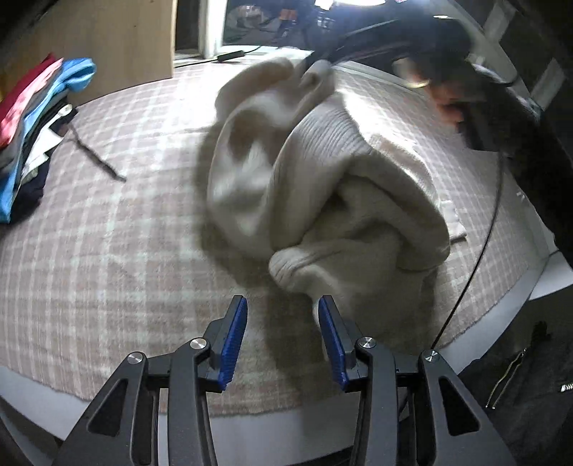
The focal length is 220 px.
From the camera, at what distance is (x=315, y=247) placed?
17.4cm

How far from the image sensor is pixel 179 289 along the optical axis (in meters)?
0.20

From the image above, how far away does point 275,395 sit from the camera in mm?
166

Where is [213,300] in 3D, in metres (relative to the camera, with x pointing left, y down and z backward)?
(0.067, 0.056, -0.198)

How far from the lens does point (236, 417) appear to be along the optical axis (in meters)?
0.15

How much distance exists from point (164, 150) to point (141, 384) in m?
0.30

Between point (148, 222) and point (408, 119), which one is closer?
point (148, 222)

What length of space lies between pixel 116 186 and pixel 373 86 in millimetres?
673

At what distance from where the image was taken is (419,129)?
1.438ft

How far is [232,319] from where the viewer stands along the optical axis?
0.299 feet

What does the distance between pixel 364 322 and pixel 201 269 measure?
0.17 metres

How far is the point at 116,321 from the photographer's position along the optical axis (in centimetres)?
16.8

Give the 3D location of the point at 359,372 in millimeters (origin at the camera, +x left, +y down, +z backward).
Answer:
(-26, 45, -63)

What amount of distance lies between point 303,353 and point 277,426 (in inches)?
3.16

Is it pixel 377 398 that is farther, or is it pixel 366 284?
pixel 366 284

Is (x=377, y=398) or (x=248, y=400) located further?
(x=248, y=400)

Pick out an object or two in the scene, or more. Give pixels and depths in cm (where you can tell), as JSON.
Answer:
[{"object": "plaid-covered table", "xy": [107, 251], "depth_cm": 19.4}, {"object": "cream ribbed-knit sweater", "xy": [340, 186]}]

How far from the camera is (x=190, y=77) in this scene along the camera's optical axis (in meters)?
0.35
